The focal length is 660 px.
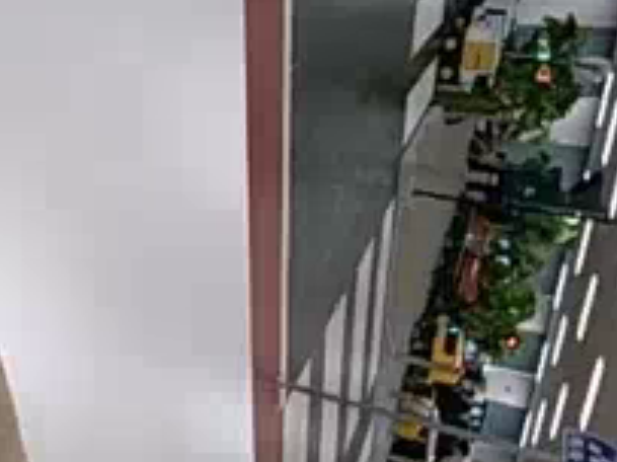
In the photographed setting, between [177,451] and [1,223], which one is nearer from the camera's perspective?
[1,223]

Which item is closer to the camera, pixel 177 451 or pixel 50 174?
pixel 50 174

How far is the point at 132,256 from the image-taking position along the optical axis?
50.2cm

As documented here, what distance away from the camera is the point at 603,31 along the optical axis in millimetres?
14024

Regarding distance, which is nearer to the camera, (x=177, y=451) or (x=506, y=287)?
(x=177, y=451)

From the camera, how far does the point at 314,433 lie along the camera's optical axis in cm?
527.7

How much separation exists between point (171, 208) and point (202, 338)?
16.7cm

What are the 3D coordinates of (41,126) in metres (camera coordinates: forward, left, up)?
(0.375, 0.160, 0.063)

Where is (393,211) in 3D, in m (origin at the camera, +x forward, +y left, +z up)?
(7.059, -0.846, 0.205)

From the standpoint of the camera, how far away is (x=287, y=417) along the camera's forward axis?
14.387 feet

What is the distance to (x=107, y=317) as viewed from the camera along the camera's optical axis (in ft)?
1.585

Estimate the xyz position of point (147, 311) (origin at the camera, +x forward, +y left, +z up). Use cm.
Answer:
(53.9, 13.6, -6.8)

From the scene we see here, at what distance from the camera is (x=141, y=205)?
0.499 metres

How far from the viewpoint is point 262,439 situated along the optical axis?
13.284ft

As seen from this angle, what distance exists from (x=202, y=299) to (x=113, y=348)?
14.9cm

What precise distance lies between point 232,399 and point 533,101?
9036 mm

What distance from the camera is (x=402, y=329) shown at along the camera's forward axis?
919.6 cm

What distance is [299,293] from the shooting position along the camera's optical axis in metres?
4.238

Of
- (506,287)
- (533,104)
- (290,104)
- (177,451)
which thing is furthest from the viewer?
(506,287)

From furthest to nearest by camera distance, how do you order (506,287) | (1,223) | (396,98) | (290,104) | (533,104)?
(506,287) > (533,104) > (396,98) > (290,104) > (1,223)

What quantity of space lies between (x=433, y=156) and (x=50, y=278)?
27.975ft

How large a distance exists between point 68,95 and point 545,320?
13805 millimetres

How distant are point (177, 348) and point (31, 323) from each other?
221 millimetres
